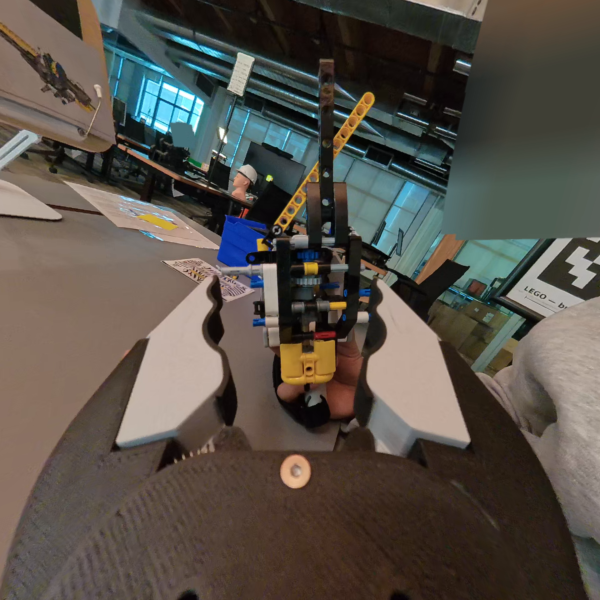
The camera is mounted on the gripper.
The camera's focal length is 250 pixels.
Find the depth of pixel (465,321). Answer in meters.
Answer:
4.070 m
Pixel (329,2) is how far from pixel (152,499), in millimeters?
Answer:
3530 mm
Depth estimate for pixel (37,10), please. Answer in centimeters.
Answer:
31.2 cm
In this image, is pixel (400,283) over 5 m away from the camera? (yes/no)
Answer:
no
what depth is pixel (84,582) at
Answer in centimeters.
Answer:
3.8 cm
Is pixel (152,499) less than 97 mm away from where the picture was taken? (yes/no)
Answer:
yes
